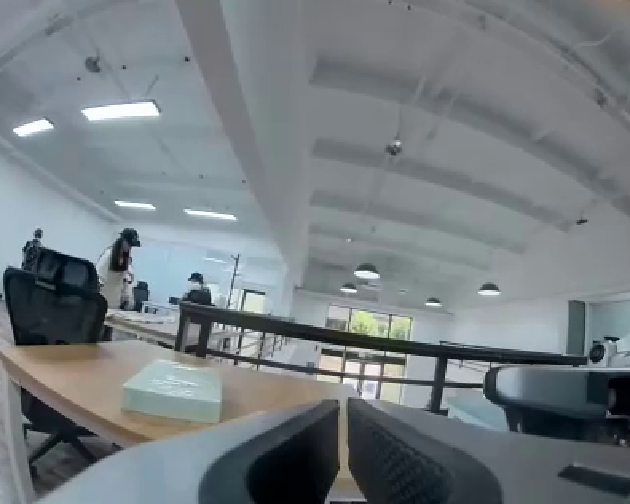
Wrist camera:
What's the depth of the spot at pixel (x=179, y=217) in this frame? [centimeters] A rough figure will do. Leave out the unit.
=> 585
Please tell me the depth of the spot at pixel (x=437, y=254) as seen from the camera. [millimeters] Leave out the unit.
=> 5894
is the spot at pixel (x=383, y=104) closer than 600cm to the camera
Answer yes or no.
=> Yes
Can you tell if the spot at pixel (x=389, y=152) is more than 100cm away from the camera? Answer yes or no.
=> Yes
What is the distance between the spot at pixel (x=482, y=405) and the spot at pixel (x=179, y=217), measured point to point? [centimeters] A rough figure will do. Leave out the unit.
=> 676
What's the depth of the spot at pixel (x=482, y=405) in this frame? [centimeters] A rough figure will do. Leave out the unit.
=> 91
